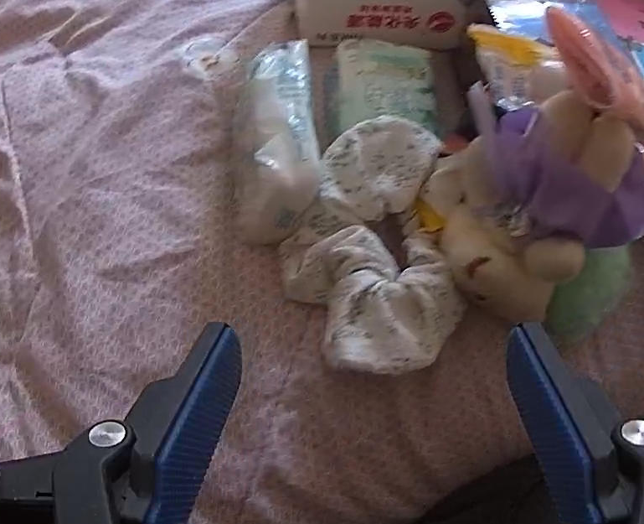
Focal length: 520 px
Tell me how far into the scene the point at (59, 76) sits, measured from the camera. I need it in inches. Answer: Roughly 9.8 in.
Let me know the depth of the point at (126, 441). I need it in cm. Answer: I'd estimate 7.9 cm.
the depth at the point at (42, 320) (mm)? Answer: I'd estimate 200 mm.
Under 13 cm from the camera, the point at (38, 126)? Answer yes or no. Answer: no
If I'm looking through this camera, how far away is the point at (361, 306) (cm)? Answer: About 19.5 cm.
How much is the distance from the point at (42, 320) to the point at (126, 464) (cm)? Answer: About 15.0 cm.
